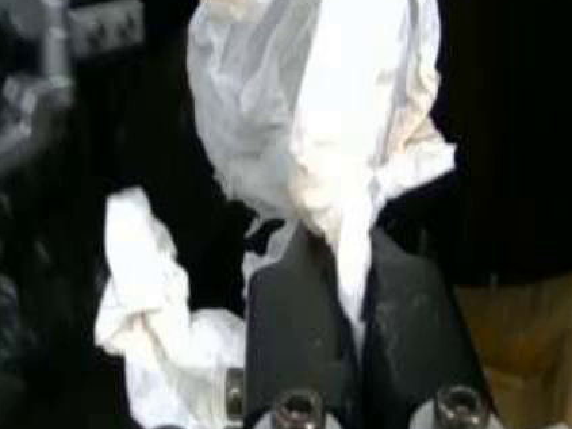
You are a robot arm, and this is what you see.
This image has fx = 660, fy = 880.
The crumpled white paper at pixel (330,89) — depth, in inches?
4.9 in

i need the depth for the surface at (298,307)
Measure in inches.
4.3 in

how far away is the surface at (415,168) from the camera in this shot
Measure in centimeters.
13.3 cm

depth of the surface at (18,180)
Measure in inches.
7.8 in

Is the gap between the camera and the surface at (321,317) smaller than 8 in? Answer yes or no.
yes

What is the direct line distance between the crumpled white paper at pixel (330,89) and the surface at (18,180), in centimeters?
11.6 cm

